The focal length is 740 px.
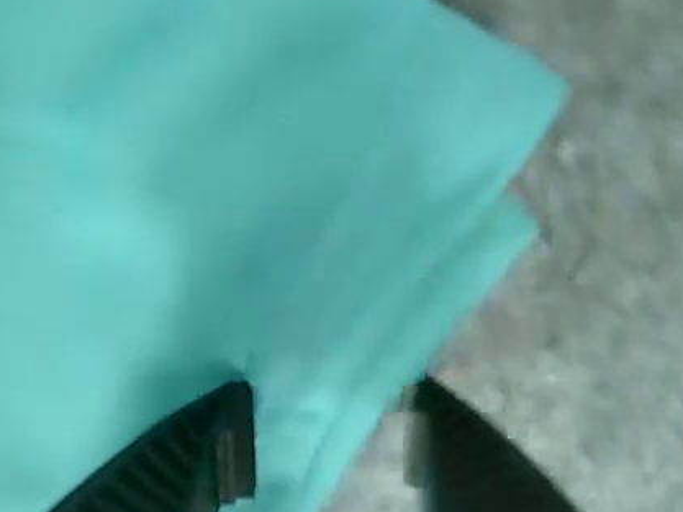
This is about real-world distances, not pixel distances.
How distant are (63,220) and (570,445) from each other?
0.092 m

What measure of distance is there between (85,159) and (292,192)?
30 mm

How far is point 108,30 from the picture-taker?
98 mm

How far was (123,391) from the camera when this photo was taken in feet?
0.394

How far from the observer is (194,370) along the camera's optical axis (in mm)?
121

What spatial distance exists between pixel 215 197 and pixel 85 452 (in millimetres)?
50

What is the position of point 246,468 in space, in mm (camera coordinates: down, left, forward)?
(32, 14, 112)

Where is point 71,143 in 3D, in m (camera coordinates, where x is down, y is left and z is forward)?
(-0.016, 0.038, 0.103)

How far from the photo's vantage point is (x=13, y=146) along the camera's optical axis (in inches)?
4.03

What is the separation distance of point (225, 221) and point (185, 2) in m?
0.031

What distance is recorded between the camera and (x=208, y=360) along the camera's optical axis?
0.395 feet

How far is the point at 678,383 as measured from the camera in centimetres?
12.6

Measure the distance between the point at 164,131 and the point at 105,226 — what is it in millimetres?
17

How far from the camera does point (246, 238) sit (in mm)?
112

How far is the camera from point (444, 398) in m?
0.123

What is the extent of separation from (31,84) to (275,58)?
3.4 centimetres

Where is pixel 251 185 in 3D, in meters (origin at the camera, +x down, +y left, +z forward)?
(-0.010, 0.013, 0.109)

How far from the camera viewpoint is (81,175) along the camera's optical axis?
0.346 feet
